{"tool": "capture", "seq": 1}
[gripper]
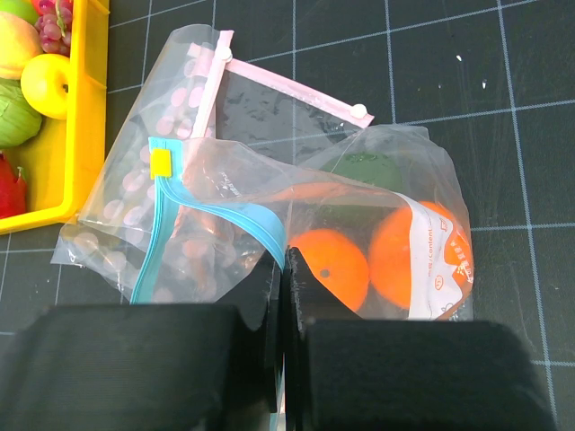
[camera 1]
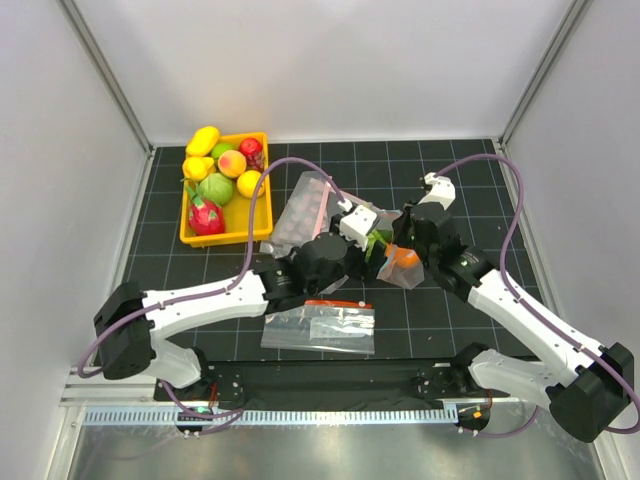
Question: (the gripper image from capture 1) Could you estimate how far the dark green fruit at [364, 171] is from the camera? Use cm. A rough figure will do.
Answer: Around 34 cm.

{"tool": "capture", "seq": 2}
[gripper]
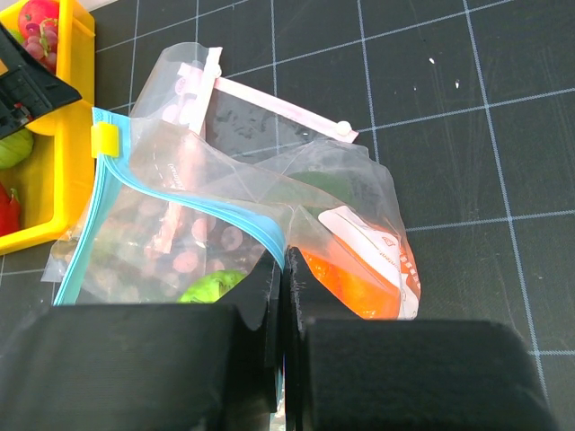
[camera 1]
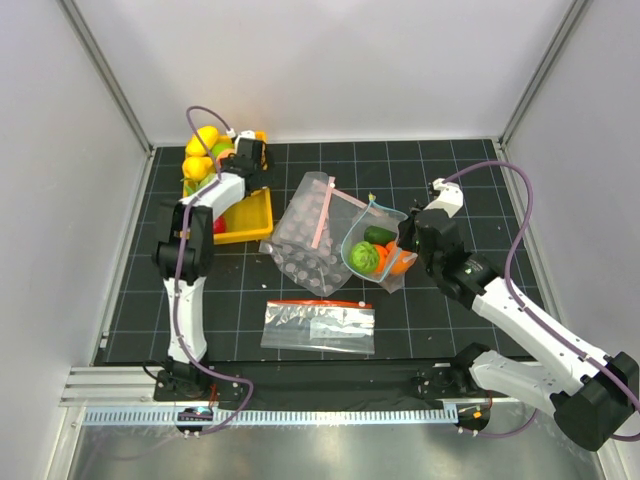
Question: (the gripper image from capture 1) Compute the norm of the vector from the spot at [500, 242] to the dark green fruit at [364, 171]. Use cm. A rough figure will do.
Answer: The distance is about 13 cm.

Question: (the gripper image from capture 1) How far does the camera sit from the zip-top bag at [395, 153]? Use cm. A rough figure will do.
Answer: Around 33 cm.

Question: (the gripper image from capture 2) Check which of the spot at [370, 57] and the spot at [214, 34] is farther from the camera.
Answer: The spot at [214, 34], by depth.

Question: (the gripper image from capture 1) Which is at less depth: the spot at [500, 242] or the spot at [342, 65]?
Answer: The spot at [500, 242] is closer to the camera.

